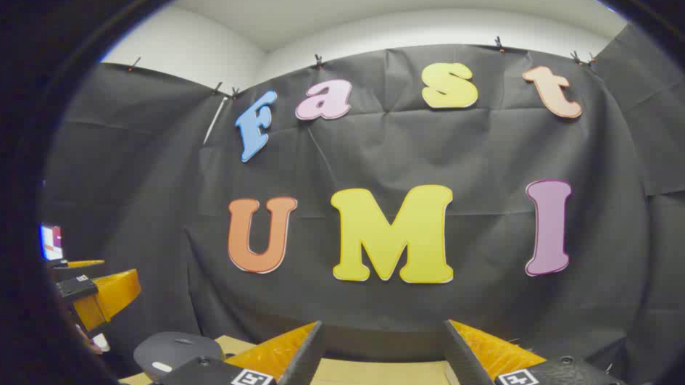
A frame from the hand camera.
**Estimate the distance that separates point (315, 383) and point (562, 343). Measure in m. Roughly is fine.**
0.78 m.

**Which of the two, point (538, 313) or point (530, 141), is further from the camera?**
Point (530, 141).

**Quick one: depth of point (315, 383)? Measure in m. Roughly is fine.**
0.47 m.

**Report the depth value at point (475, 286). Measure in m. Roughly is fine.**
0.50 m.

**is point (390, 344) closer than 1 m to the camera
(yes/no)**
Yes.

